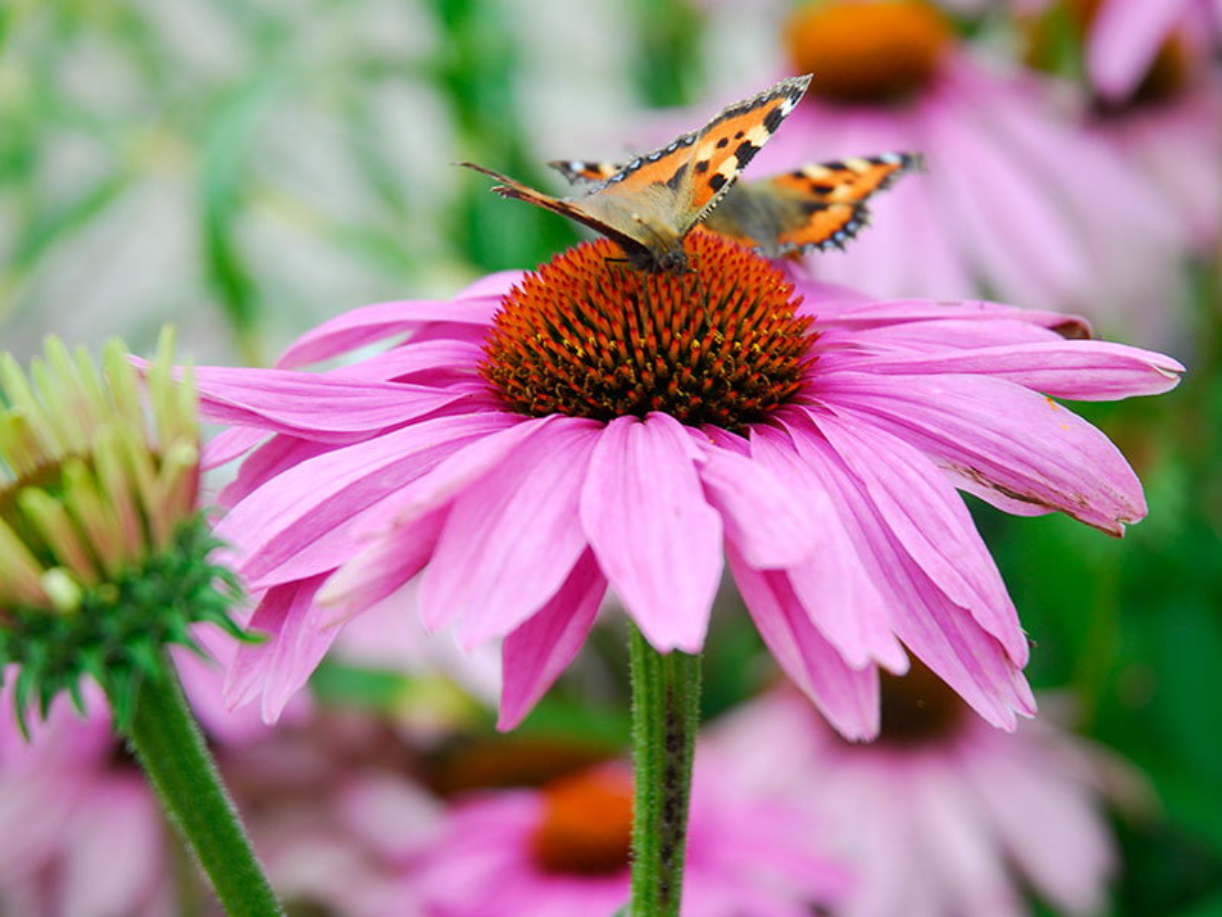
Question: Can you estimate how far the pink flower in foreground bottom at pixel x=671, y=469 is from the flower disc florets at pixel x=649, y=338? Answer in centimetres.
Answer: 2.6 centimetres.

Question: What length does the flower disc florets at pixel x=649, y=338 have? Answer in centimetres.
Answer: 3.2 centimetres.

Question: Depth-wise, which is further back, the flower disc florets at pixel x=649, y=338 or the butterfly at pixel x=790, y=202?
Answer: The butterfly.

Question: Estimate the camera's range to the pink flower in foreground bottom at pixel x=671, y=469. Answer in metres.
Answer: 0.185 metres.

